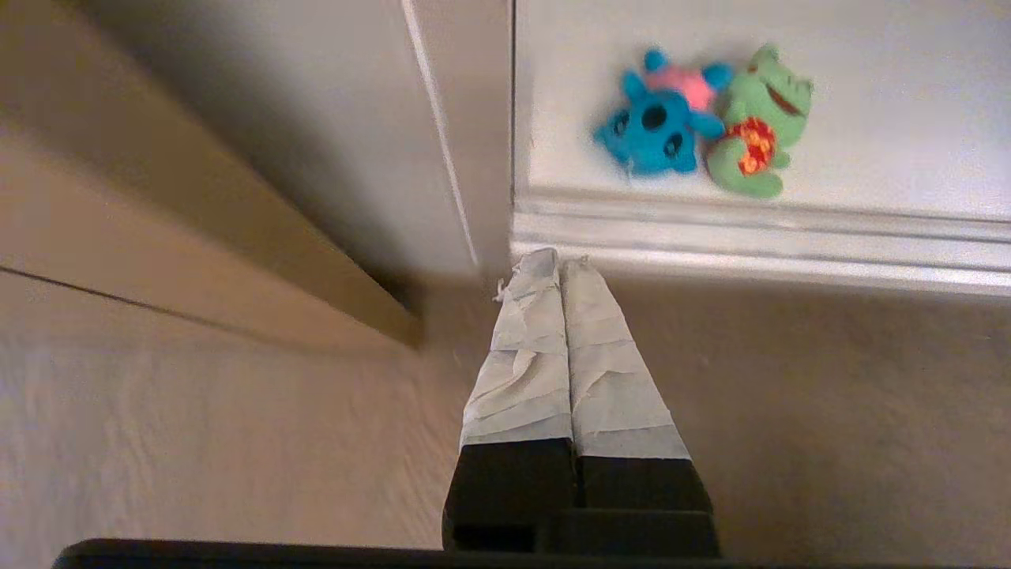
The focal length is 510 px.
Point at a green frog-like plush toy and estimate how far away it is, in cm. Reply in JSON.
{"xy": [763, 117], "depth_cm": 68.6}
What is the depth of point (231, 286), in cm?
34.1
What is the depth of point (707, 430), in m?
0.752
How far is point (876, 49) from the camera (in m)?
0.795
